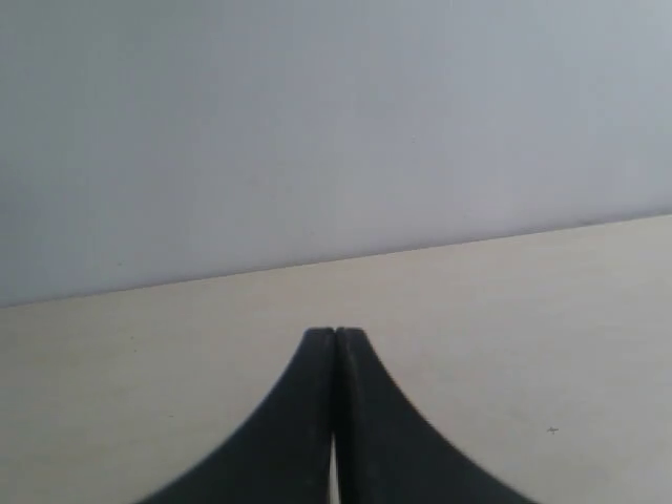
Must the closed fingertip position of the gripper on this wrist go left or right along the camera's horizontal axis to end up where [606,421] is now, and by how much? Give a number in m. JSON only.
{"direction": "right", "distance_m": 0.224}

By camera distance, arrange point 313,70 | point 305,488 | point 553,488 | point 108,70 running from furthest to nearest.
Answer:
point 313,70 → point 108,70 → point 553,488 → point 305,488

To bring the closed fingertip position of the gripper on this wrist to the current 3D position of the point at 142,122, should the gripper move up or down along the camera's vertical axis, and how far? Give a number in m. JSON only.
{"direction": "up", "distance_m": 0.158}

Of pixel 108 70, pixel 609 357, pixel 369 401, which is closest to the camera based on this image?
pixel 369 401

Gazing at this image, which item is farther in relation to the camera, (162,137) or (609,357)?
(162,137)

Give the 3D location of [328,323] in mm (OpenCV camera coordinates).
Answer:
(-7, 107, 580)

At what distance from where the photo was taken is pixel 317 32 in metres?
0.644

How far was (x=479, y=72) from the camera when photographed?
29.04 inches

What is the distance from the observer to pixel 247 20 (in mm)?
612

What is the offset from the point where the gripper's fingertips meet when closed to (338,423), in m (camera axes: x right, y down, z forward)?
(-0.001, 0.006, -0.018)

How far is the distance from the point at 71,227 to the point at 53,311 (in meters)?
0.101

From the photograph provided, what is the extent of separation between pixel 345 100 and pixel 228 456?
2.139ft

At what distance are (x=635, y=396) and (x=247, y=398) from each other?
34.4cm

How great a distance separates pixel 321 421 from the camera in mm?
79

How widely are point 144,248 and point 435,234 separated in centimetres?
42.9

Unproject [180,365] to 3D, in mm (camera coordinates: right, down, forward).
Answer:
(-151, 135, 511)

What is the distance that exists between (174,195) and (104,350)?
0.685ft

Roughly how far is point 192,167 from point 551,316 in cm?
46.5

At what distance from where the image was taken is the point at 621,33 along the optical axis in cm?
78.8

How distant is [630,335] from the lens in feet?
1.825

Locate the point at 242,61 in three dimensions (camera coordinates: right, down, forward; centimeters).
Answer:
(-11.1, -20.2, 62.7)

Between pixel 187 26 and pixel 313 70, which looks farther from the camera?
pixel 313 70

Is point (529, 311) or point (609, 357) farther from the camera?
point (529, 311)

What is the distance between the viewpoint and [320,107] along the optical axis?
2.229 ft

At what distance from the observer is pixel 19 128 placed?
0.578 m

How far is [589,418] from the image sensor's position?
0.436 meters

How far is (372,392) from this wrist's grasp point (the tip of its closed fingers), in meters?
0.033
